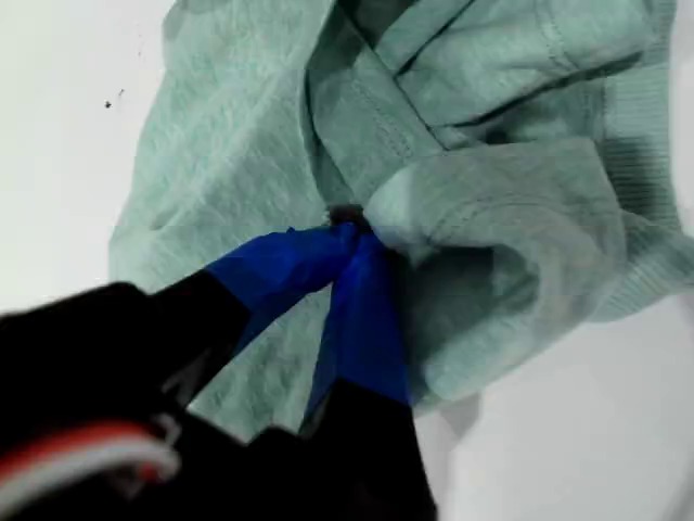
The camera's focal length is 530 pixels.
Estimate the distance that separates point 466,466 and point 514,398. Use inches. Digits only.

1.2

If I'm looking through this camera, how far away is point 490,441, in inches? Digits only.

7.5

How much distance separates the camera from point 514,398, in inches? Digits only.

7.5

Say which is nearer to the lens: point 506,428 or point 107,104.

point 506,428

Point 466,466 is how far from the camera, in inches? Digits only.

7.6

